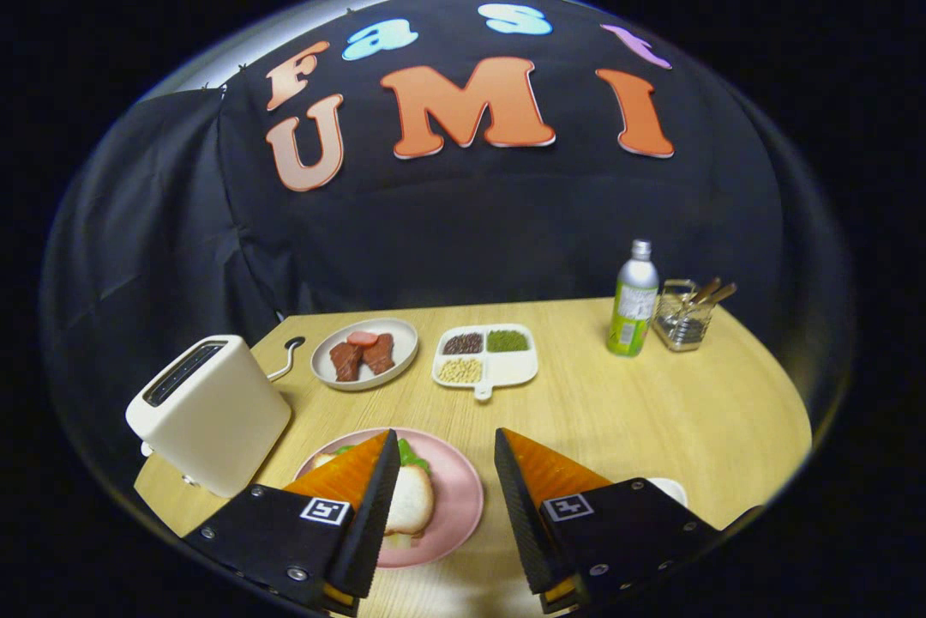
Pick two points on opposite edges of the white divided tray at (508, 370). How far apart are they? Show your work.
Physical size ≈ 16.3 cm
Edges: (432, 366), (536, 358)
Size in the image = √((536 - 432)² + (366 - 358)²) = 104 px
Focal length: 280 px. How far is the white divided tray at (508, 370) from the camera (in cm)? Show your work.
Distance = focal length · physical size / size in the image = 280 · 16.3 / 104 = 43.9 cm
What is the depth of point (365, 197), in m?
0.654
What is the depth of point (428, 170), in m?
0.571
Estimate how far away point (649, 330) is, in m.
0.417
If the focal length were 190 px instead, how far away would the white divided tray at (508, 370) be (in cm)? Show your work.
Distance = focal length · physical size / size in the image = 190 · 16.3 / 104 = 29.8 cm
